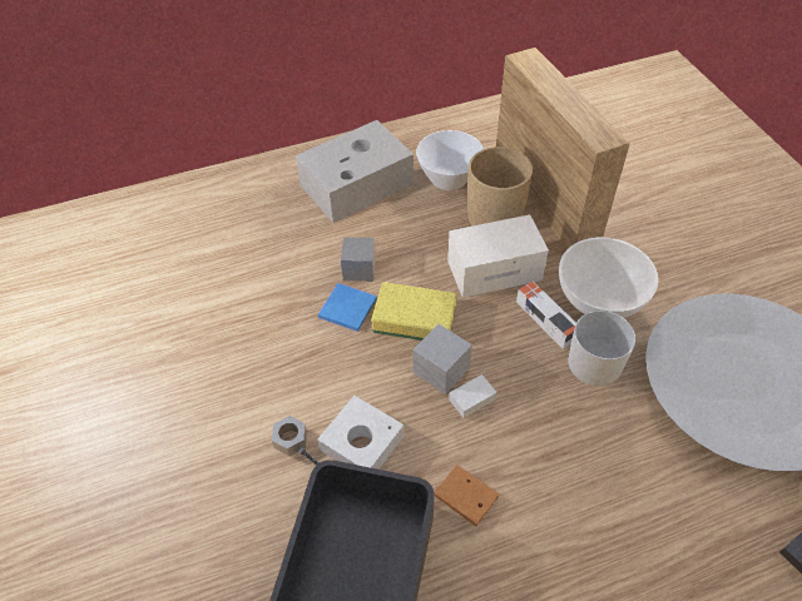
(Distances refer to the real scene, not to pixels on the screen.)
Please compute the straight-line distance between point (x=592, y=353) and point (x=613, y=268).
roughly 0.14 m
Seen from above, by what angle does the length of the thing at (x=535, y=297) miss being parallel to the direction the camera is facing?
roughly 33°
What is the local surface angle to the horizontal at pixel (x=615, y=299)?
roughly 0°
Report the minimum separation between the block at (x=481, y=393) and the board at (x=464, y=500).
roughly 0.07 m
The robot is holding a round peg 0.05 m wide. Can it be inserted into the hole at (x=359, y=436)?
no
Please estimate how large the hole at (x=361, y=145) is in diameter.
roughly 0.03 m
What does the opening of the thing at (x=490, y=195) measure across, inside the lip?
roughly 0.08 m
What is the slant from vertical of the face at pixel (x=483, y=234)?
roughly 90°
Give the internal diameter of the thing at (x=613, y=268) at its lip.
roughly 0.12 m
